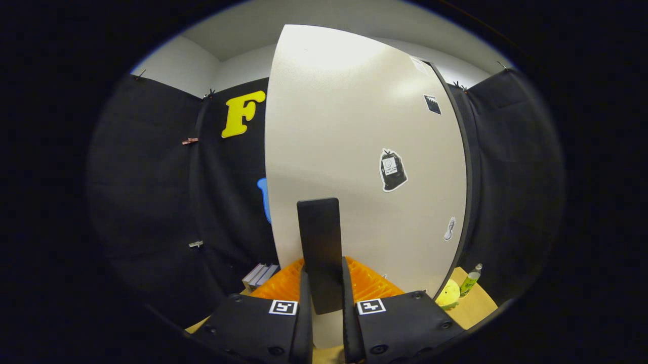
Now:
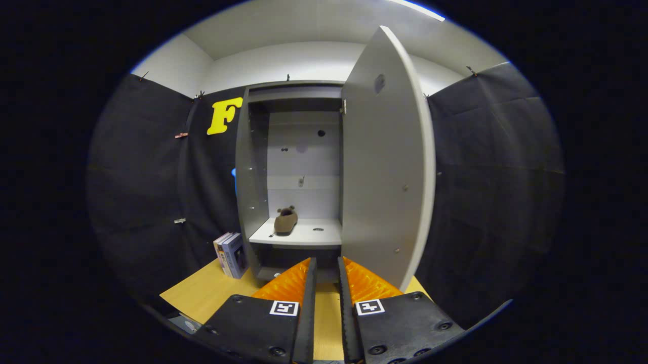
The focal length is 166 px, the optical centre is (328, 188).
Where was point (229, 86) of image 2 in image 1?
[244, 81]
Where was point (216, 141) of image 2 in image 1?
[233, 146]
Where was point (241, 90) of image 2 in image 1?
[261, 82]
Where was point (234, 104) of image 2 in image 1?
[253, 99]
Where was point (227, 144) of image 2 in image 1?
[246, 147]
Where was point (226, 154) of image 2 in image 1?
[246, 162]
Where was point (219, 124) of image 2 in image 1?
[237, 124]
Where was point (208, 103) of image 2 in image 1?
[221, 102]
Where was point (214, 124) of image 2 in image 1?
[230, 124]
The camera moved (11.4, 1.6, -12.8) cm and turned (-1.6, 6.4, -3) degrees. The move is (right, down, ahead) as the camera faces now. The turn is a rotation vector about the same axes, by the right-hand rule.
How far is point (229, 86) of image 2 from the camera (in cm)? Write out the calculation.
In image 1: (244, 81)
Lens distortion: too large to triangulate
Depth by eye ~ 73.7 cm
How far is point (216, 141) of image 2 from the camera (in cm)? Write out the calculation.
In image 1: (233, 146)
Lens distortion: too large to triangulate
Depth by eye ~ 77.9 cm
